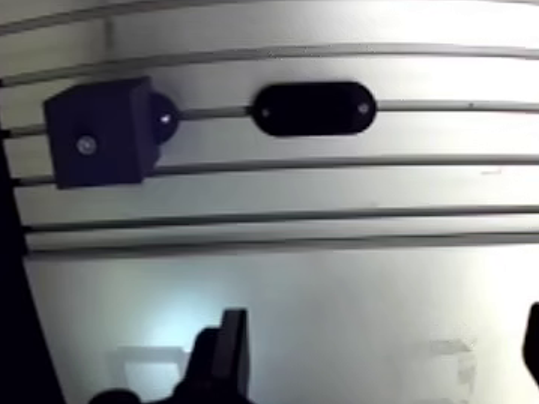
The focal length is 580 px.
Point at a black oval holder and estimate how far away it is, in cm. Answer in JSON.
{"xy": [316, 107], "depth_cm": 47.0}
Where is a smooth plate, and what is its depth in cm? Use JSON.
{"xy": [406, 296], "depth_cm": 55.2}
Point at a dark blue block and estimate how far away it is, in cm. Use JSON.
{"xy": [101, 129], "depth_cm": 42.5}
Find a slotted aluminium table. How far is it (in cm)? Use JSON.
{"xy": [527, 129], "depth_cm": 48.7}
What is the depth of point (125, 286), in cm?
55.2
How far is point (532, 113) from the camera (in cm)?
48.1
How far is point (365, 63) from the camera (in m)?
0.467
